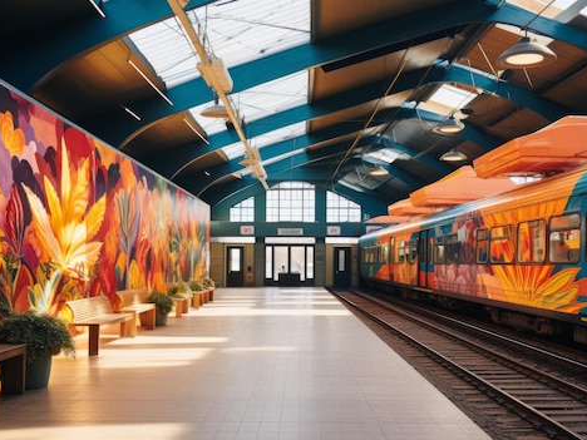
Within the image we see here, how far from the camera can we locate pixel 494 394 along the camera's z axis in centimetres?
740

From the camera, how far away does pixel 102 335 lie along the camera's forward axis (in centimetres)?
1262

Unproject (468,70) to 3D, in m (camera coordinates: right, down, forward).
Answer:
(4.98, -4.25, 19.34)

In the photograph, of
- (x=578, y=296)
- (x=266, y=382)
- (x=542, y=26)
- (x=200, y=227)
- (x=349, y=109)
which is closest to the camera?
(x=266, y=382)

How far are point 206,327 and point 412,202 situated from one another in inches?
347

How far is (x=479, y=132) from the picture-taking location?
81.3 feet

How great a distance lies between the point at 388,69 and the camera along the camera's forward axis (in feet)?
61.2

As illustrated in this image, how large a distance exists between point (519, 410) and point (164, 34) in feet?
31.0

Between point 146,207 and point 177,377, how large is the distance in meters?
8.30

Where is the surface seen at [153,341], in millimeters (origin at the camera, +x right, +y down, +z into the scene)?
(-2385, 2076, 11707)

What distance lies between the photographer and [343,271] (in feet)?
124

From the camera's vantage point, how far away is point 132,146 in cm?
2018

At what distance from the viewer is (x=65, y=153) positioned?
10.4 metres

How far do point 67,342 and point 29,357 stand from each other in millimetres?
431

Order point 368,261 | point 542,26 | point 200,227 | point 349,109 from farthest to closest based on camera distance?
point 368,261 → point 200,227 → point 349,109 → point 542,26

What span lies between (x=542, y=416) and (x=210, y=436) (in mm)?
2947

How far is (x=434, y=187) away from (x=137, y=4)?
35.2 ft

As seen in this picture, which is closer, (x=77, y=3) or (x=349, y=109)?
(x=77, y=3)

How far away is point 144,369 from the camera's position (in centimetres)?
870

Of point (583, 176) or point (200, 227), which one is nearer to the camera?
point (583, 176)

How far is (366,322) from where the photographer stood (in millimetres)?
16296

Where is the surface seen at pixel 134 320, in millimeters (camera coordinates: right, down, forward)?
(-2868, 1814, 12412)

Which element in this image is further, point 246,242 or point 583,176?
point 246,242
